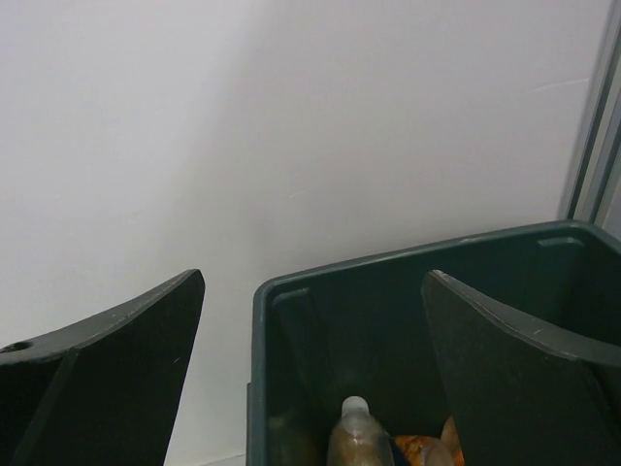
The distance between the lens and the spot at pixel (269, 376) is 273 mm.
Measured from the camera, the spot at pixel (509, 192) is 390 mm away.
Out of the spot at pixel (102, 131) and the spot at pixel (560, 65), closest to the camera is the spot at pixel (102, 131).
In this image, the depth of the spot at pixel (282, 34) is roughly 274 mm.
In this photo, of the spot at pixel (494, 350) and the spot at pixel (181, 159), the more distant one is the spot at pixel (181, 159).
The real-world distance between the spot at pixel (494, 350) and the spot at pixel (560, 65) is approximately 342 mm.
